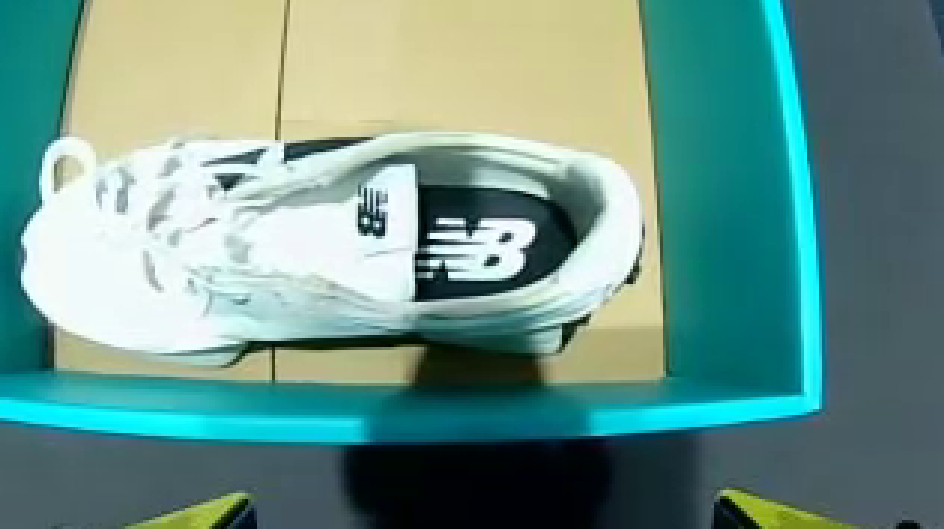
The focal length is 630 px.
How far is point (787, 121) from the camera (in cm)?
21.5
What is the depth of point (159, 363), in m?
0.306
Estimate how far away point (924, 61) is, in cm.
39.1
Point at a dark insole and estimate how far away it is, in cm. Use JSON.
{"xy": [488, 240], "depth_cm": 28.8}
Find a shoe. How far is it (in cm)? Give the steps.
Pixel: (177, 249)
Edges: (328, 141), (334, 341)
Size in the image = √((334 - 328)² + (341 - 141)²) = 200 px
Actual size ≈ 7.6 cm
Distance from the camera = focal length × actual size / size in the image = 630 × 7.6 / 200 = 23.9 cm
